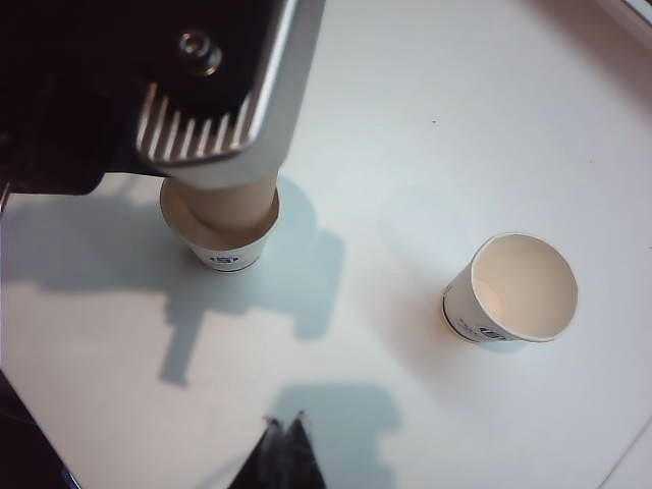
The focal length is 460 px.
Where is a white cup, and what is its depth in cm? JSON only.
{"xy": [514, 292], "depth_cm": 37.5}
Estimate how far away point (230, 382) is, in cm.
33.6
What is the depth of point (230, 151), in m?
0.087
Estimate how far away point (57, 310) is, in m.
0.333
